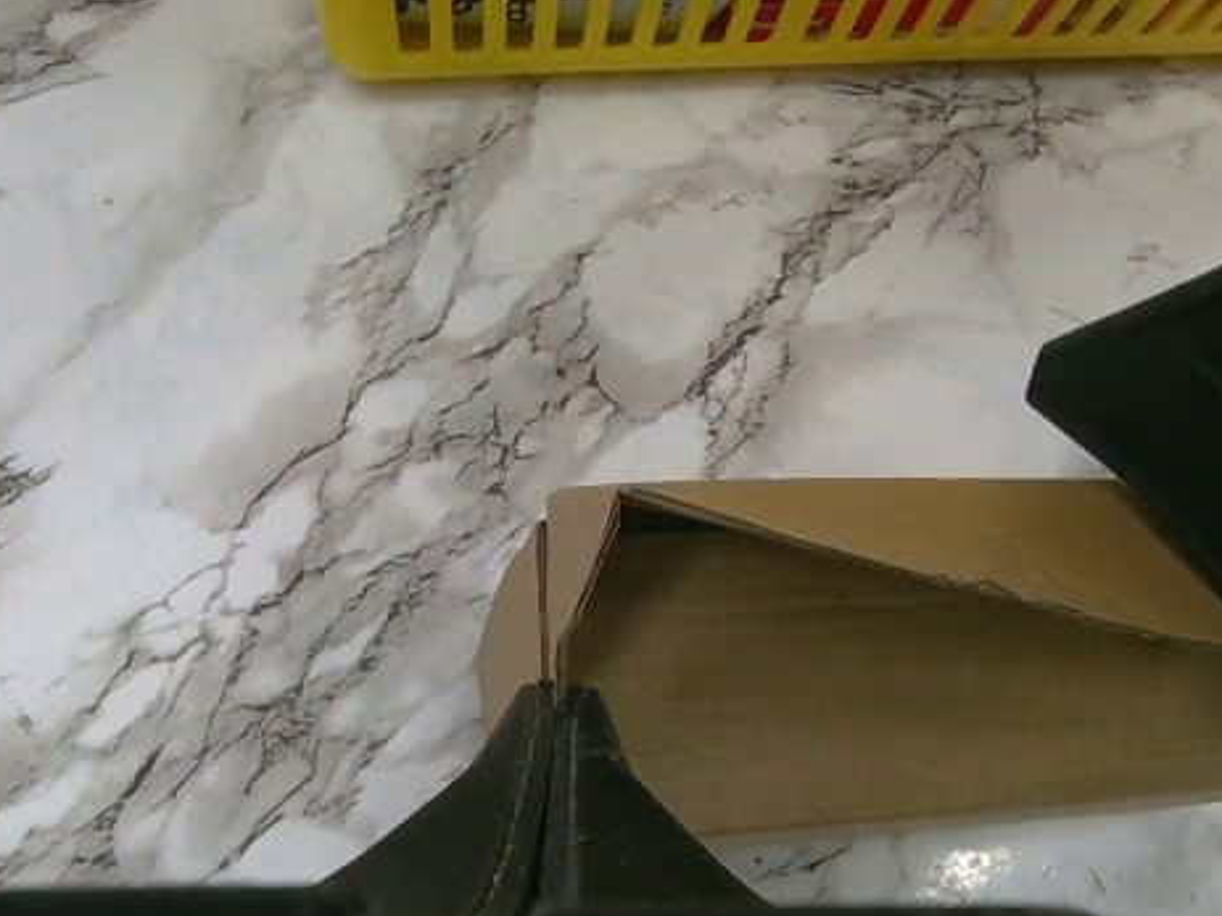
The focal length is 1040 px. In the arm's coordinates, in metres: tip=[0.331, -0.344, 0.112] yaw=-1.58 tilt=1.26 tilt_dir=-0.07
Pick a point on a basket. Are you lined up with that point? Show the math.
Basket: pixel (415, 3)
Spot straight below the gripper: (505, 817)
Gap right in the picture ≈ -0.034 m
Gap up in the picture ≈ 0.201 m
Picture right, in the arm's axes = (cos(yaw), sin(yaw)) = (cos(-1.58), sin(-1.58)) = (-0.009, -1.000)
Picture up, in the arm's axes = (-sin(yaw), cos(yaw)) = (1.000, -0.009)
Move = gap right × picture right + gap up × picture up = -0.034 × (-0.009, -1.000) + 0.201 × (1.000, -0.009) = (0.201, 0.032) m
Target = tip + move = (0.331, -0.344) + (0.201, 0.032) = (0.532, -0.312) m
Distance to move = √(0.201² + 0.032²) = 0.204 m
Lined up (within 0.02 m)? 0.204 ≥ 0.02, so no
